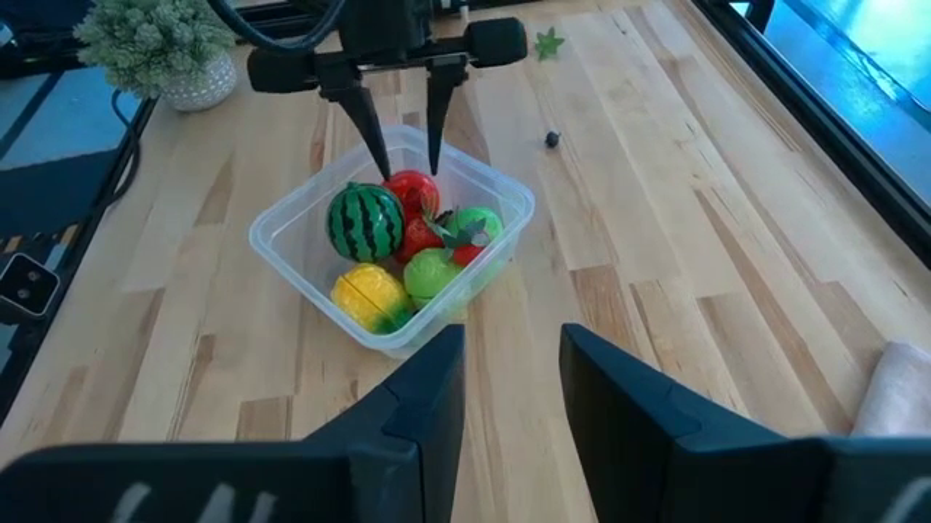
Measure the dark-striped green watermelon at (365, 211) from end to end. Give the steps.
Real size: about 6.2 cm
Edges: (361, 261), (368, 183)
Size in the image = sqrt((368 - 361)^2 + (261 - 183)^2) = 78 px
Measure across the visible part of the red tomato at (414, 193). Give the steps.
Real size: about 3.1 cm
Edges: (402, 202), (432, 181)
Size in the image = sqrt((432 - 402)^2 + (202 - 181)^2) = 37 px
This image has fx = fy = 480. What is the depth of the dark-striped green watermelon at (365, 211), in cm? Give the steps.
Distance = focal length * real size / size in the image = 480 * 6.2 / 78 = 38.2 cm
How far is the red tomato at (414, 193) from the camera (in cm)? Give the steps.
Distance = focal length * real size / size in the image = 480 * 3.1 / 37 = 40.2 cm
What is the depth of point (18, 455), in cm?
34.4
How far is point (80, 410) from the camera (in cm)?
36.2
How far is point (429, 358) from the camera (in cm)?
8.8
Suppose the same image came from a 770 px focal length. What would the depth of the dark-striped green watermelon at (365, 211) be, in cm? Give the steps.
Distance = focal length * real size / size in the image = 770 * 6.2 / 78 = 61.2 cm
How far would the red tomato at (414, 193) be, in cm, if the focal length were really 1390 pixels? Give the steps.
Distance = focal length * real size / size in the image = 1390 * 3.1 / 37 = 116.5 cm
